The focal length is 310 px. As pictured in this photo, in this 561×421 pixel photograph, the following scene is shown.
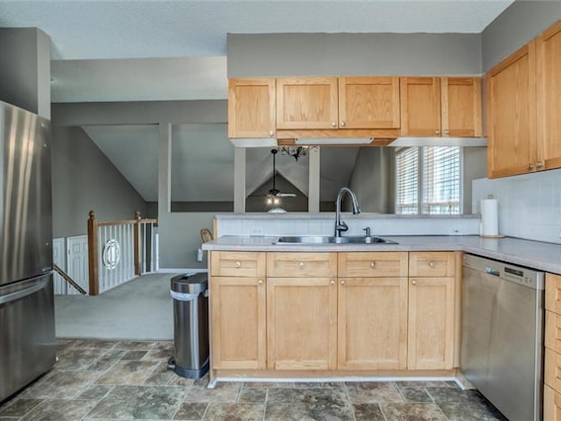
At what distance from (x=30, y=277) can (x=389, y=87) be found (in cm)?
282

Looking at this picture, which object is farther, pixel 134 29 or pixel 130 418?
pixel 134 29

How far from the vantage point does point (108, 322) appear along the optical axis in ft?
10.3

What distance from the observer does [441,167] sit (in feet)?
10.9

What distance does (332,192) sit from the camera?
876 centimetres

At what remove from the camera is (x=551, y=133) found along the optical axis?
67.2 inches

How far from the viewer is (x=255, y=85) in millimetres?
2434

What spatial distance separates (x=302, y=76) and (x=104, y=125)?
3.90m

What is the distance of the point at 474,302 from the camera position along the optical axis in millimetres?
1847

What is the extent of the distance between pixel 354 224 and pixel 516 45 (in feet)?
5.32

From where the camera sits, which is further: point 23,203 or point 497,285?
point 23,203

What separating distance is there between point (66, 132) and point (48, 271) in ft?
14.3

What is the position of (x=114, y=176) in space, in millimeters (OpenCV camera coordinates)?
(-3613, -741, 6919)

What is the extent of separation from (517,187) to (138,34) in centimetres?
314

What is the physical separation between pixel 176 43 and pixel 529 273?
294cm

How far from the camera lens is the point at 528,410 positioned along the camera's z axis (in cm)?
141

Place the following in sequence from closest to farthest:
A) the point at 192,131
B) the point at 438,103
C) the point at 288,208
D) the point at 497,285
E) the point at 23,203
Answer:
the point at 497,285 < the point at 23,203 < the point at 438,103 < the point at 192,131 < the point at 288,208

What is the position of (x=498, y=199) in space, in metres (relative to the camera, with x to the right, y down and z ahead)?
(1.72, -0.09, 2.46)

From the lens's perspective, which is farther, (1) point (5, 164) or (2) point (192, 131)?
(2) point (192, 131)

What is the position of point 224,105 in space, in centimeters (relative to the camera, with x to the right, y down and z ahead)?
(-85, -161, 485)

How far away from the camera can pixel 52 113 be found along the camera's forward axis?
5131 millimetres

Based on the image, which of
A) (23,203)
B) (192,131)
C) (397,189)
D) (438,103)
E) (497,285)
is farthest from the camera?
(192,131)

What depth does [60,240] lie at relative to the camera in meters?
5.34
